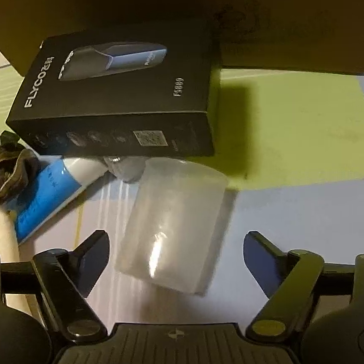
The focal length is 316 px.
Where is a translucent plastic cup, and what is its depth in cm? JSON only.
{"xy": [176, 228], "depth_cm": 19.3}
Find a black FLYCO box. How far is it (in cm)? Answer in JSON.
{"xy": [118, 98], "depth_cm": 16.8}
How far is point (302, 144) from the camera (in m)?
0.212
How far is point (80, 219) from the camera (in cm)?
22.3
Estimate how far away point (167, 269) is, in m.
0.187
